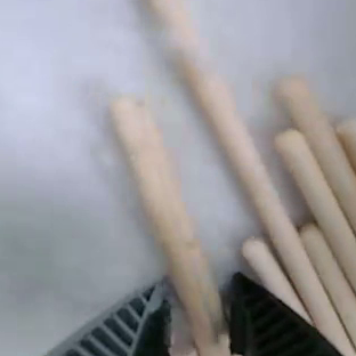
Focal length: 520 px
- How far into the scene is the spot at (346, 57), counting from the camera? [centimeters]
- Roughly 11.7 centimeters from the viewpoint.
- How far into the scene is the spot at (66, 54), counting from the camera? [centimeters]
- Roughly 11.7 centimeters from the viewpoint.
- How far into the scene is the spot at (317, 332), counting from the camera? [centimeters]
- Roughly 11.1 centimeters from the viewpoint.
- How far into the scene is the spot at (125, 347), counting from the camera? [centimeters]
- Roughly 10.7 centimeters from the viewpoint.
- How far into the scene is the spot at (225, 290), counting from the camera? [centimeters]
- Roughly 15.0 centimeters from the viewpoint.
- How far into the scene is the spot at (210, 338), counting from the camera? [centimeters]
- Roughly 14.8 centimeters from the viewpoint.
